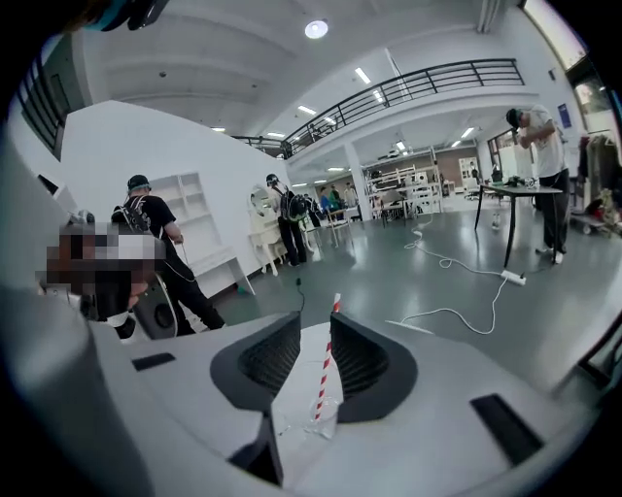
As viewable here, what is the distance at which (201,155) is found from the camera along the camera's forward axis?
5.555ft

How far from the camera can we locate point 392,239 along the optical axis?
238.8cm

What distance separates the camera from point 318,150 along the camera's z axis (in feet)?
13.802

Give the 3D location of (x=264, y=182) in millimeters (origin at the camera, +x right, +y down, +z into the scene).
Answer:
(-946, -1214, 2675)

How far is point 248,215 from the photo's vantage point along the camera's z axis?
7.843 ft

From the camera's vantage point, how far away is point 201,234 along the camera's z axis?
1.748 meters

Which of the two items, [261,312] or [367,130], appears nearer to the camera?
[261,312]

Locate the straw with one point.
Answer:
(325, 374)

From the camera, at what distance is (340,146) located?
373.1 cm

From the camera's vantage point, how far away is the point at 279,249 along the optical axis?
2.763 meters

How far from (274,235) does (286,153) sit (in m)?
4.516

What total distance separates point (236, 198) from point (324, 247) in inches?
76.26

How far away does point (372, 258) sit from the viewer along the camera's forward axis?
196.4cm

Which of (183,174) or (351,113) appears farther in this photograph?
(351,113)

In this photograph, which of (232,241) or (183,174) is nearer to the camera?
(183,174)

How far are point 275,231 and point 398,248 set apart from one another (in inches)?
76.74

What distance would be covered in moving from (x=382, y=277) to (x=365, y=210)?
3.012 meters

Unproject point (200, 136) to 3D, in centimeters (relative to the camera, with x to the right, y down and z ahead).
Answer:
(-175.8, -168.4, 164.8)
